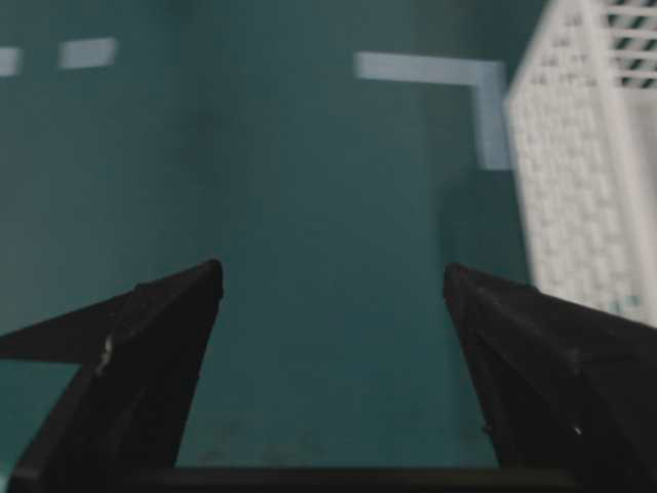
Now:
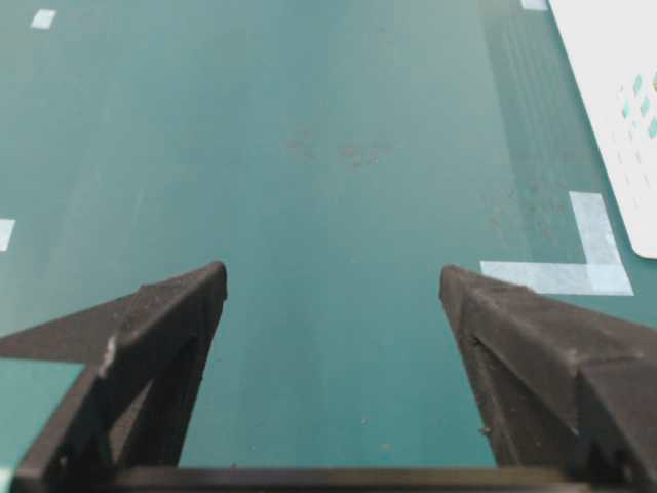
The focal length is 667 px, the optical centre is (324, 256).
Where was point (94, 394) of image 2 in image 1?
on the gripper
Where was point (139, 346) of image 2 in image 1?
on the gripper
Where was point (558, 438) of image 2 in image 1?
on the gripper
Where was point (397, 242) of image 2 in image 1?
out of view
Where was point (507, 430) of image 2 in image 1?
on the gripper
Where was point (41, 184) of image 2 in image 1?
out of view
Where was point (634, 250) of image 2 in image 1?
out of view
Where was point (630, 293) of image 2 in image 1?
out of view
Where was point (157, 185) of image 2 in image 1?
out of view
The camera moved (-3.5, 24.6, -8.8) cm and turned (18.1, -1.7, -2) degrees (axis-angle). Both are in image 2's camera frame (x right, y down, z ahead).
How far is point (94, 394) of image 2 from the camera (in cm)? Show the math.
Match in image 1: it moves with the camera, so can't triangulate
Depth by eye ≈ 8.4 cm
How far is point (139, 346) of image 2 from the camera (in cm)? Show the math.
Match in image 1: it moves with the camera, so can't triangulate
Depth by eye ≈ 9.9 cm
